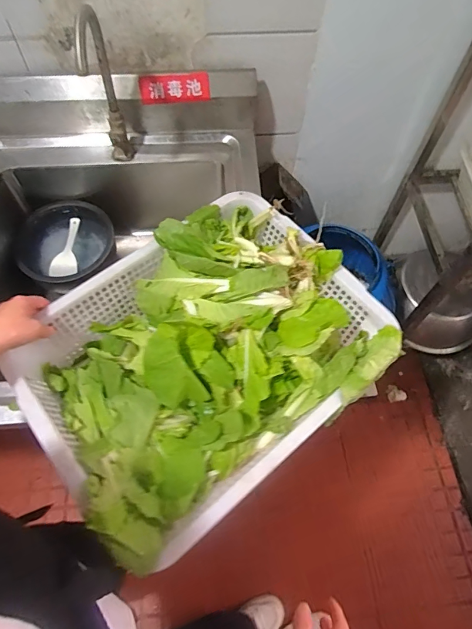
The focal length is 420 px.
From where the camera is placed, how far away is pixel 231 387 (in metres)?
0.603

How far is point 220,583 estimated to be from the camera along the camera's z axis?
1331 mm

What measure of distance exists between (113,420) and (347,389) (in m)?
0.327

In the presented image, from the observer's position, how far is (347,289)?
663 millimetres

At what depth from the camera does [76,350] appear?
2.374 ft

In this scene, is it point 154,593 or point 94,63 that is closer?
point 94,63

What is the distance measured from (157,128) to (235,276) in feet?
1.836

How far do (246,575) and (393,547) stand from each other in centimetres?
47.7

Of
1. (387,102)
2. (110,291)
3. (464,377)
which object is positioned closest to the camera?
(110,291)

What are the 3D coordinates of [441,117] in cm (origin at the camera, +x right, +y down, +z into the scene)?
(51.4, -49.3, 103.2)

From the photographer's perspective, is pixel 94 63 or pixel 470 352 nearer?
pixel 94 63

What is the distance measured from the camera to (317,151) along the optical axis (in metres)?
1.220

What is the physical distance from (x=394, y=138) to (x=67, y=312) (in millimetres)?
1024

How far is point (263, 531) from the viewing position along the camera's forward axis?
1.410 meters

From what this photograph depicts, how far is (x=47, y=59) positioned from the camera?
0.880 meters

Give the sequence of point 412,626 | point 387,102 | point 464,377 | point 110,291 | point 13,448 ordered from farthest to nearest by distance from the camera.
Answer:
point 464,377, point 13,448, point 412,626, point 387,102, point 110,291

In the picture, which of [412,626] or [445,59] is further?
[412,626]

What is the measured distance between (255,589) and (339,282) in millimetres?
1098

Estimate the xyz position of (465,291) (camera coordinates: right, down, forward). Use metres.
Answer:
(0.760, -0.078, 1.387)

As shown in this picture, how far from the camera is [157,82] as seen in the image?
89.1 cm

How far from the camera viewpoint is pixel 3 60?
0.861 metres

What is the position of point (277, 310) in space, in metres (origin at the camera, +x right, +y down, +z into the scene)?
(0.062, -0.006, 0.624)

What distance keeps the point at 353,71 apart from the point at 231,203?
0.656 meters
